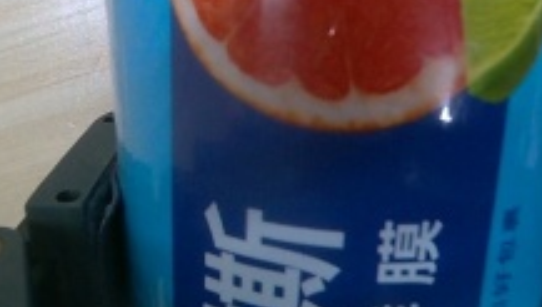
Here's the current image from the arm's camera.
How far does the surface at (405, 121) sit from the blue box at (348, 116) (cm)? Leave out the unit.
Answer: 0.6
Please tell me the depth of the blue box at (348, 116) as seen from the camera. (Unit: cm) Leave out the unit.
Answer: 5.5
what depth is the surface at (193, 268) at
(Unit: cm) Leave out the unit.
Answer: 6.5
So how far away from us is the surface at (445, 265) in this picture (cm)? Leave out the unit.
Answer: 6.2
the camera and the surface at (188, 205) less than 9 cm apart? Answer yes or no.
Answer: yes
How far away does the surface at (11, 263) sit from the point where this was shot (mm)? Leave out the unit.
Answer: 65
